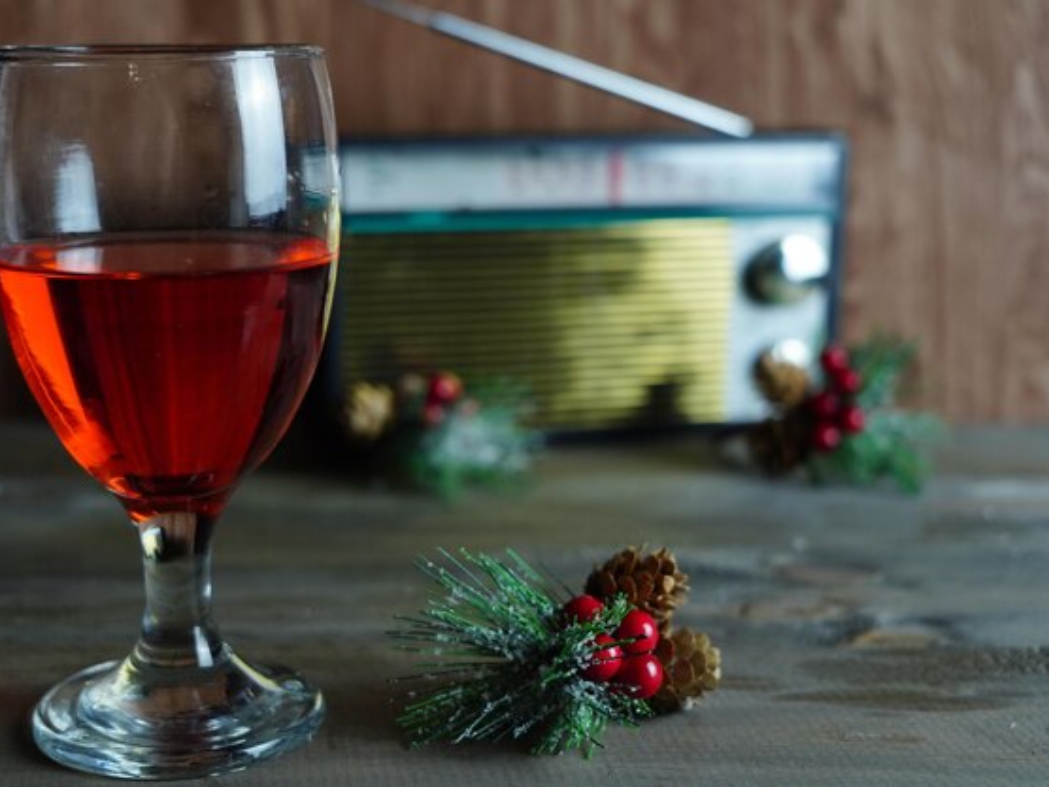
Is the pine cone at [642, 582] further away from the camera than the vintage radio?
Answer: no
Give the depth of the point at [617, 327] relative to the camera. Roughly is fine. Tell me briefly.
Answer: Depth: 34 inches.
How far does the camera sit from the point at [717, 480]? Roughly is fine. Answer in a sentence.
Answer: The point at [717, 480] sits about 33 inches away.
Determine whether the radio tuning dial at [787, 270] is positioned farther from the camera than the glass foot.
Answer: yes
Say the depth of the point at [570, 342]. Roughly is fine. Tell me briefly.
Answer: Looks like 34 inches.
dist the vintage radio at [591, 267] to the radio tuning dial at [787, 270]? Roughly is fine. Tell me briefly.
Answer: 3 inches
